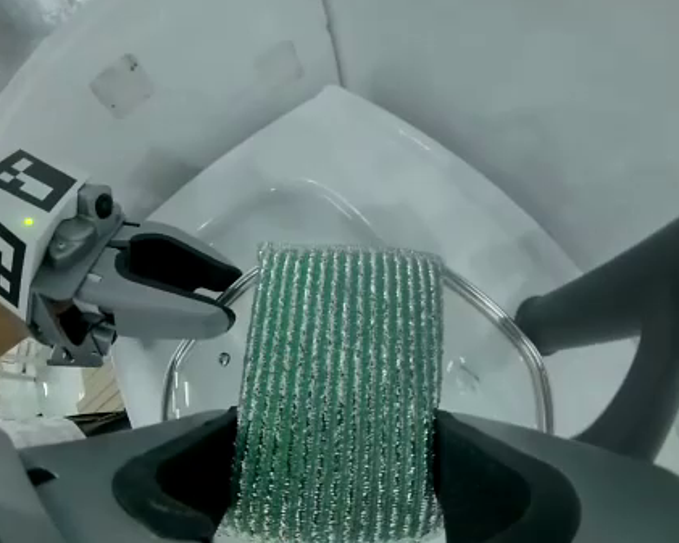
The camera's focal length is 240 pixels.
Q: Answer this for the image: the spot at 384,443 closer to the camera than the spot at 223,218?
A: Yes
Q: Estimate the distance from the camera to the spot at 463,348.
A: 0.171 meters
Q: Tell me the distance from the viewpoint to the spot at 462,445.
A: 0.054 meters
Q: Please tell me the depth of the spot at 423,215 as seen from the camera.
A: 0.200 meters
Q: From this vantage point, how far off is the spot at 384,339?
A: 0.081 meters
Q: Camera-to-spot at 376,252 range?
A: 0.097 meters
